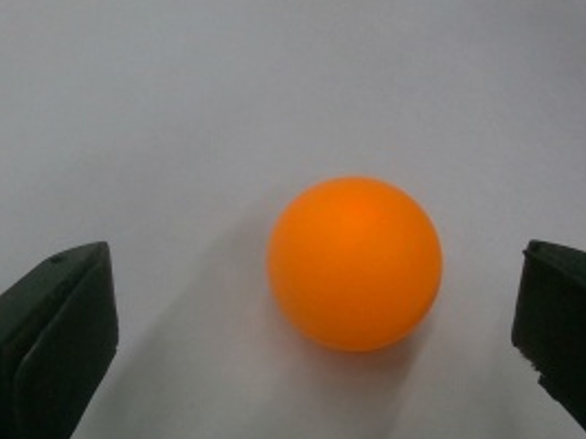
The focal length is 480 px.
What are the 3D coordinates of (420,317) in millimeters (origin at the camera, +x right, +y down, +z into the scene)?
(27, 21, 102)

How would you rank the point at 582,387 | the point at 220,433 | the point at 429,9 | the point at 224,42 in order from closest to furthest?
the point at 582,387 < the point at 220,433 < the point at 224,42 < the point at 429,9

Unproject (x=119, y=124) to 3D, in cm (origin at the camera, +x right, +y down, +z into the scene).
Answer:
(-5.7, -3.2, 15.5)

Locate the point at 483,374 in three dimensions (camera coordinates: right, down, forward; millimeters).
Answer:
(48, 39, 122)

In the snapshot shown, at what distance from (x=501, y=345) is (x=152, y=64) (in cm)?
14.9

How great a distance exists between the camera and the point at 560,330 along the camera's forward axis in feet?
0.27

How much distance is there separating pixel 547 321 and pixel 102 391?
0.302ft

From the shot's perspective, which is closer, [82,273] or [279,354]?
[82,273]

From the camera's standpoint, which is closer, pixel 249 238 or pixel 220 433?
pixel 220 433

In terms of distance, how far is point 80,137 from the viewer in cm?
14.8

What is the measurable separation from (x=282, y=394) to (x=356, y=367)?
20 mm

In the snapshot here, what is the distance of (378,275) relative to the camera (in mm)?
94

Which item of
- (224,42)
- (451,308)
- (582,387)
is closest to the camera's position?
(582,387)

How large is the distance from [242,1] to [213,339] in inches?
6.22

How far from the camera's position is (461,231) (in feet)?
0.49

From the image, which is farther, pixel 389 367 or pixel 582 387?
pixel 389 367

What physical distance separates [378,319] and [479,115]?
0.400 feet

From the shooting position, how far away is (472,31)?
22.5 cm

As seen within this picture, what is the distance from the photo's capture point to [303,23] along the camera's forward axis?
20.8cm

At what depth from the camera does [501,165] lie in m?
0.17

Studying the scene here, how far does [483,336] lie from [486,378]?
0.01 meters

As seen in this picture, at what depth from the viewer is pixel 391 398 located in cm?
11.4

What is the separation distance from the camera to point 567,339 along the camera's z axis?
3.16 inches
